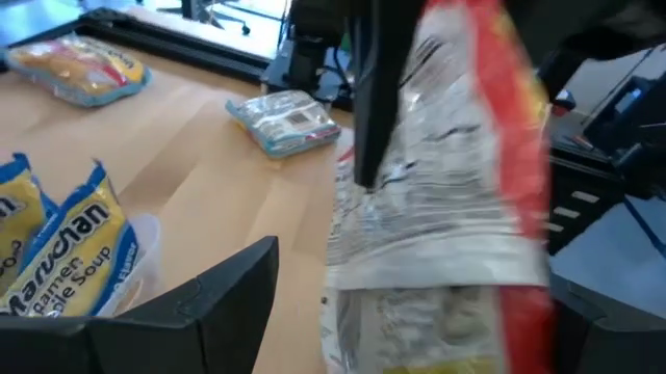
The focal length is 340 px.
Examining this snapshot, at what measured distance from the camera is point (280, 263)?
0.335 m

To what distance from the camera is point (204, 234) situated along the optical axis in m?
0.338

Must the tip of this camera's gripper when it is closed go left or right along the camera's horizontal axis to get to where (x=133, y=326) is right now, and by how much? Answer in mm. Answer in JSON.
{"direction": "left", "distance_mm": 36}

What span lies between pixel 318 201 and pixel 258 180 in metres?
0.078

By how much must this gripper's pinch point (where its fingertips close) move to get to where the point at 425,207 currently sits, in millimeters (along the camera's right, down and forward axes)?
(9, -15, -35)

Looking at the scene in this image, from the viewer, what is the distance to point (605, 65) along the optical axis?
8.980 feet

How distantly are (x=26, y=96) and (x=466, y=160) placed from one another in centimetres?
55.5

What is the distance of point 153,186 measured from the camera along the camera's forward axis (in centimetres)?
36.6

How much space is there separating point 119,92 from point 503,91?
19.96 inches

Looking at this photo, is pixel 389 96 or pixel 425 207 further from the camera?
pixel 389 96

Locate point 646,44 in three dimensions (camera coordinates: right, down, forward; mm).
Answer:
(131, -62, 141)

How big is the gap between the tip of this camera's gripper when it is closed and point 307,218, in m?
0.279

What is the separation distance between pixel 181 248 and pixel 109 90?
0.856ft

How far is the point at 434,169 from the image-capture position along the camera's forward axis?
76 mm

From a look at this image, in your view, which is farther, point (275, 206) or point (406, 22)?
point (275, 206)

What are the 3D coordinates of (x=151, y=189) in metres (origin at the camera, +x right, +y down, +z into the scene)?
(-0.199, -0.001, 0.362)

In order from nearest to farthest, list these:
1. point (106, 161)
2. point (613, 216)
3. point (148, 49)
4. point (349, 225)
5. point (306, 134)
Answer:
point (349, 225), point (106, 161), point (306, 134), point (148, 49), point (613, 216)

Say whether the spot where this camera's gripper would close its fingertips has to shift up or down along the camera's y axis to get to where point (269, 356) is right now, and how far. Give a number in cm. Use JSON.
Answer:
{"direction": "down", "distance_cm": 11.6}

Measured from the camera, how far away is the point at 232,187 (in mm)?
392

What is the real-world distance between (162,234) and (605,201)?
708mm

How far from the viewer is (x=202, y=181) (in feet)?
1.272

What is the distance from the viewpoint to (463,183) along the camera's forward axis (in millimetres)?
71

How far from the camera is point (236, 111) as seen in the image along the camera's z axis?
461 millimetres

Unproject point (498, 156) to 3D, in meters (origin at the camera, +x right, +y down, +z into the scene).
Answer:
(0.034, -0.007, 0.070)

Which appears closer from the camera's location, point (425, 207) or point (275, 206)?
point (425, 207)

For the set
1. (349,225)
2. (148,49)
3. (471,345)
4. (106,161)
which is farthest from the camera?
(148,49)

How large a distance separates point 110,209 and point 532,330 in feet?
0.794
